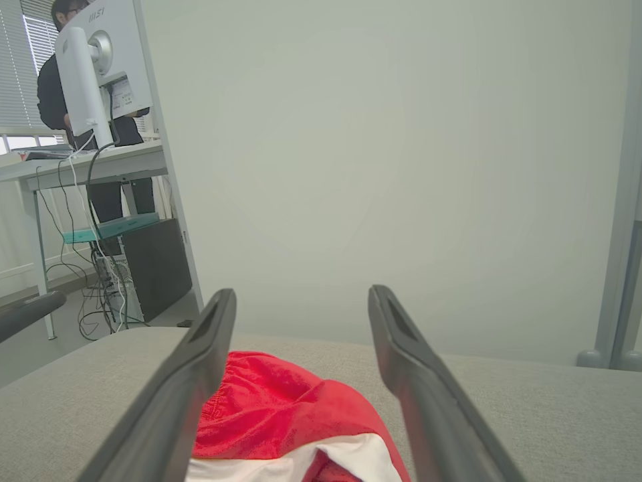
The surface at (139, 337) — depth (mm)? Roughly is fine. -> Roughly 589 mm.
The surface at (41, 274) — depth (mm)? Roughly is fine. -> Roughly 1314 mm.
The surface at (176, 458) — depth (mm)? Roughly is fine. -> Roughly 59 mm.
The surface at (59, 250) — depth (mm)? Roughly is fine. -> Roughly 2027 mm.
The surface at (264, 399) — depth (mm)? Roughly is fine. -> Roughly 322 mm.
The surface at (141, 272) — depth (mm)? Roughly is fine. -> Roughly 1479 mm.
